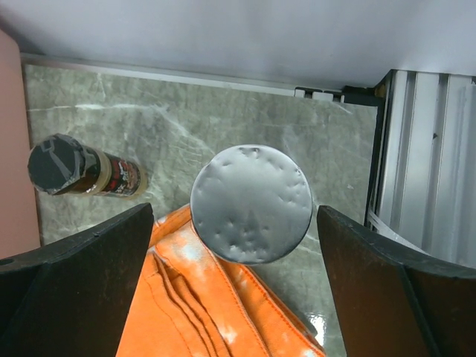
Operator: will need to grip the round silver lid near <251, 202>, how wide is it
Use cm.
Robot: 5.5 centimetres
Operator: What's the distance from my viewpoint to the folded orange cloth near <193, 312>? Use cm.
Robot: 24.3 centimetres
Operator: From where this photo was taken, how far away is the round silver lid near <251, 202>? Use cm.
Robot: 13.1 centimetres
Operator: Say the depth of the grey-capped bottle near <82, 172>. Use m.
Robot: 0.194 metres
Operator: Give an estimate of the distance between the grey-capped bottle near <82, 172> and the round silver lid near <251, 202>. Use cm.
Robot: 12.9 centimetres
